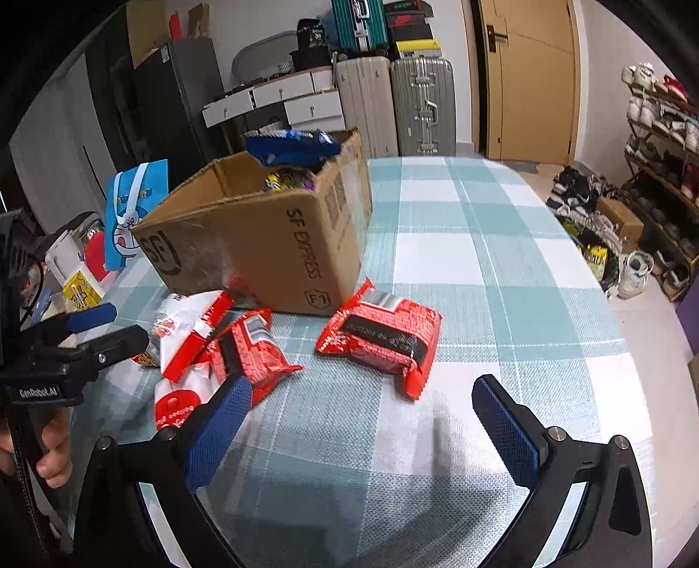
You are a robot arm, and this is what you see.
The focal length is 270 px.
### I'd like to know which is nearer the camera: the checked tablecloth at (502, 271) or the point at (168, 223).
point at (168, 223)

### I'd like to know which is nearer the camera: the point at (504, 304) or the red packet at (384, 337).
red packet at (384, 337)

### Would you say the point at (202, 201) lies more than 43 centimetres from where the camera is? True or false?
false

